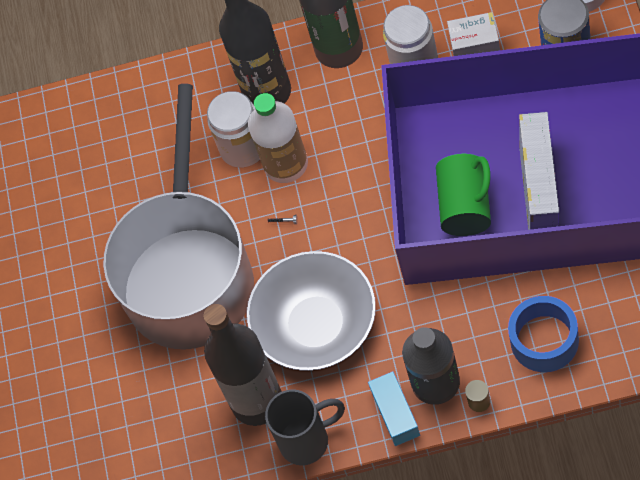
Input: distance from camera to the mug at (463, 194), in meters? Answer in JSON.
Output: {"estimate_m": 2.89}
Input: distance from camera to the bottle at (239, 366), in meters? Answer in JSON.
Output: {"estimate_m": 2.69}
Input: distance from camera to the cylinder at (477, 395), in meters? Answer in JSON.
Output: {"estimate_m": 2.79}
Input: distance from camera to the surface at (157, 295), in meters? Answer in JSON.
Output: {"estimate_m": 2.97}
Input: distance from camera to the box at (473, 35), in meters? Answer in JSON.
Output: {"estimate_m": 3.00}
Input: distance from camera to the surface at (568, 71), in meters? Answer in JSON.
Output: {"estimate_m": 2.98}
